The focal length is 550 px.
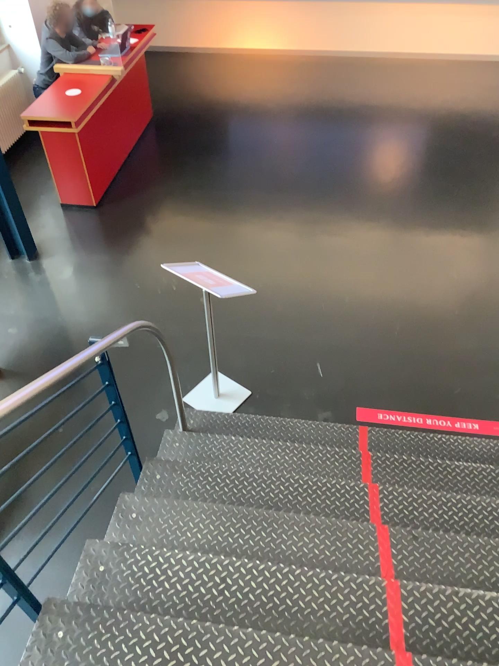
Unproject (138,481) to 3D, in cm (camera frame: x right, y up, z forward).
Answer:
(-54, -76, 269)

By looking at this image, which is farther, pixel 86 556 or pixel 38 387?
pixel 86 556

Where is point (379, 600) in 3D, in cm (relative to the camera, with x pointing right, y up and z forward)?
(45, -94, 189)

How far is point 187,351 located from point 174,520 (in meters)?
1.80

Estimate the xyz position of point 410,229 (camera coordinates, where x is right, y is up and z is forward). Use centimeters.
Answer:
(146, 87, 496)

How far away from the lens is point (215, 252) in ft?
15.4

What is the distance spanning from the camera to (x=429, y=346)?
12.9 ft

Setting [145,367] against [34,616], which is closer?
[34,616]

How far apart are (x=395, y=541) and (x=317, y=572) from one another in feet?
1.31

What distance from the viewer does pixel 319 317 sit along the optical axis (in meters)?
4.18

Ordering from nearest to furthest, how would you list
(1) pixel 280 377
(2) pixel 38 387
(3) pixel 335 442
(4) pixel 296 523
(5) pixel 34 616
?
(2) pixel 38 387
(5) pixel 34 616
(4) pixel 296 523
(3) pixel 335 442
(1) pixel 280 377

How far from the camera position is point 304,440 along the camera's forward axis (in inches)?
123

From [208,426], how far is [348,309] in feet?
5.14

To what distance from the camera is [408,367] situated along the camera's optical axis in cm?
380

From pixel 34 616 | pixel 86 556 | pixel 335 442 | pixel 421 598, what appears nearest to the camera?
pixel 34 616

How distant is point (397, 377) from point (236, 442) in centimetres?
132

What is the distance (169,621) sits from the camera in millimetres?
1757

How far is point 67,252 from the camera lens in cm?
484

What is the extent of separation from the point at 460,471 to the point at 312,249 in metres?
2.44

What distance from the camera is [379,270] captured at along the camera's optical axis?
14.9 feet

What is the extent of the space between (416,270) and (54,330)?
2899 millimetres

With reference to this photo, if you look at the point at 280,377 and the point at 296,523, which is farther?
the point at 280,377

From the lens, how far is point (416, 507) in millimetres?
2465
